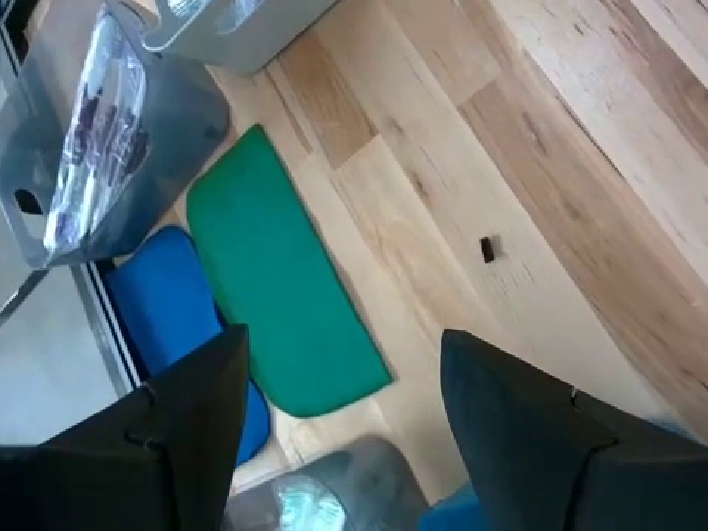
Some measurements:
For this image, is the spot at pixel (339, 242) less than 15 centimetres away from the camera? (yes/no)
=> no
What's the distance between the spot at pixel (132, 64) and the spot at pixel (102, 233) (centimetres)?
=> 13.4 centimetres
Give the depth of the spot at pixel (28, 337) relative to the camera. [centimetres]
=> 214.1 centimetres
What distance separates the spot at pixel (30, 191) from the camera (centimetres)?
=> 40.3 centimetres
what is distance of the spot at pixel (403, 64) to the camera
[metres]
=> 0.288 metres
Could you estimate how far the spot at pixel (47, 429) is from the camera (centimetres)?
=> 208.0 centimetres
